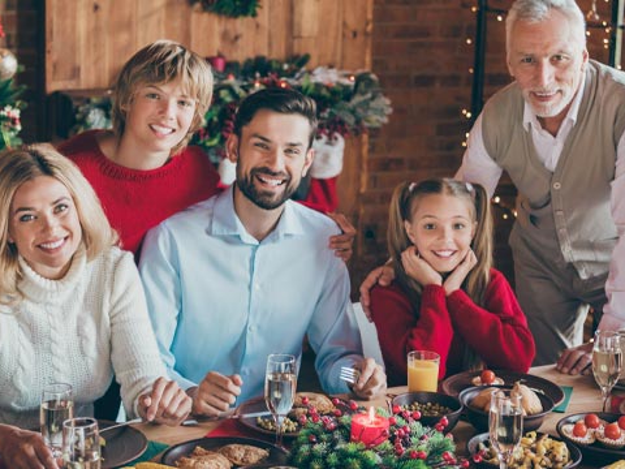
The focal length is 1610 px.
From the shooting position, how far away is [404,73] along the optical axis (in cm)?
640

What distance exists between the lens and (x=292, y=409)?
3065 millimetres

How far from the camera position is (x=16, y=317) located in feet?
10.7

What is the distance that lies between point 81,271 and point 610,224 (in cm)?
160

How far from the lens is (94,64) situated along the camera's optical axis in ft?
19.1

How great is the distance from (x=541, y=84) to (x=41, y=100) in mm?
2373

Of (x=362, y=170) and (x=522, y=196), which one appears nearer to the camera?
(x=522, y=196)

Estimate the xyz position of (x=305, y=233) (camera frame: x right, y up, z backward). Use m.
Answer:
(-0.02, 0.00, -3.74)

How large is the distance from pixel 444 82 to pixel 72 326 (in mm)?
3435

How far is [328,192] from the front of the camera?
214 inches

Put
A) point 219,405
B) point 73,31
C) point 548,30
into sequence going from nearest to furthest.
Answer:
point 219,405, point 548,30, point 73,31

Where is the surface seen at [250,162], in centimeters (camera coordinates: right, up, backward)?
(-14, 16, -360)

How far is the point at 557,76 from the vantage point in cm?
402

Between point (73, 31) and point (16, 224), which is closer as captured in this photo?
point (16, 224)

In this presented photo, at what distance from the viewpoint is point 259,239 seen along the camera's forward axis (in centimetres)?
371

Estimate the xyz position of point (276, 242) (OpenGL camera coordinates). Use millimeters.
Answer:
(-82, -19, -3697)

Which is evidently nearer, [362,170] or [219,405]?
[219,405]

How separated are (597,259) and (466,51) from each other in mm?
2297

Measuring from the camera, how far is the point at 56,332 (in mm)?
3289

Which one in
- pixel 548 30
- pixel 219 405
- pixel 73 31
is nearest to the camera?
pixel 219 405

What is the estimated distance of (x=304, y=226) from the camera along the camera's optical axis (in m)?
3.76

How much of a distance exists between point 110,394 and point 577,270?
144cm

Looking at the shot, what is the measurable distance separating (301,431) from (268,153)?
0.89m
